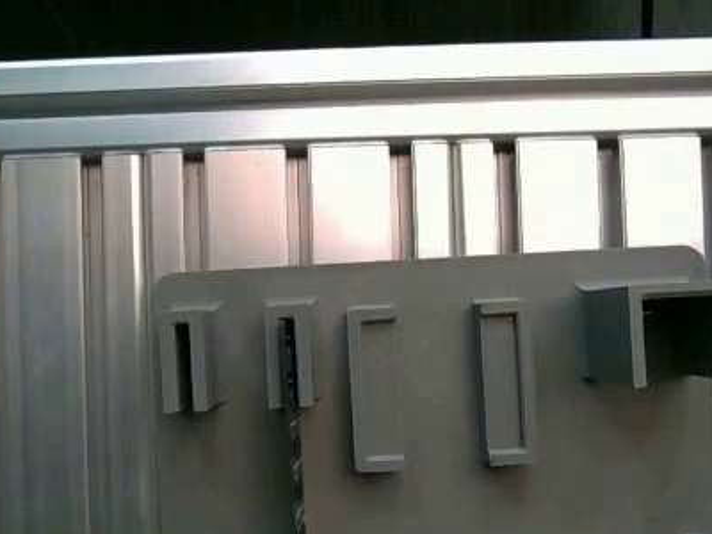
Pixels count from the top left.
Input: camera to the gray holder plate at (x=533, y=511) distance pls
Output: Maybe 261mm.
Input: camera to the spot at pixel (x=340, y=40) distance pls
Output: Maybe 1084mm.
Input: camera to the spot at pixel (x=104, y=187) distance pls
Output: Maybe 267mm.
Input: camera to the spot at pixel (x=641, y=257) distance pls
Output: Maybe 271mm.
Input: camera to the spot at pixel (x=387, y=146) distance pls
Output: Maybe 274mm.
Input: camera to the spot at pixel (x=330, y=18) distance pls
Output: Maybe 1086mm.
